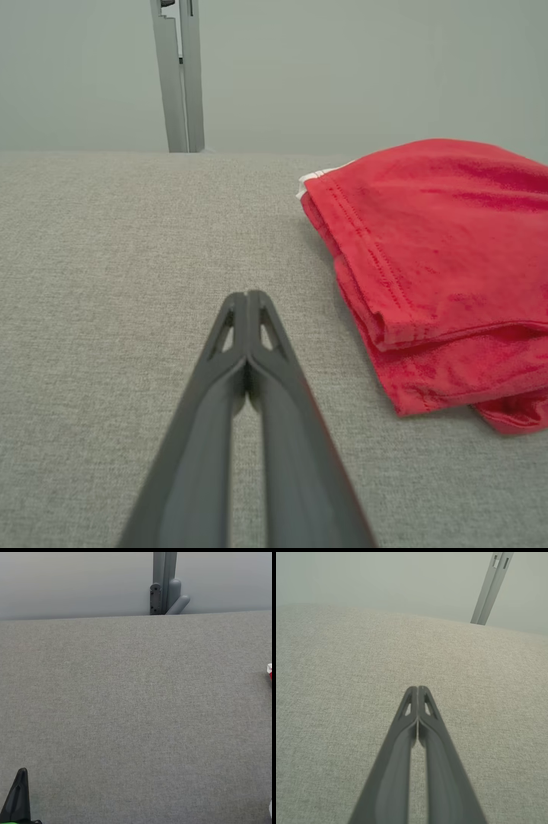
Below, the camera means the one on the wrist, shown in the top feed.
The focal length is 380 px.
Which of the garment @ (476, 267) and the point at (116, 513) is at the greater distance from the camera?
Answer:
The garment @ (476, 267).
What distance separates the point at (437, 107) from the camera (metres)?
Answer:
0.724 metres.
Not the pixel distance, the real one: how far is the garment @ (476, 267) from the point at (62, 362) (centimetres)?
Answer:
20.5 centimetres.
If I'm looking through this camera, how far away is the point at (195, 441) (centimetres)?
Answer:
6.2 centimetres.
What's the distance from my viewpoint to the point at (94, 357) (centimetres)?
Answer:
18.4 centimetres.
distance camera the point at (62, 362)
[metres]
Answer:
0.180 metres.
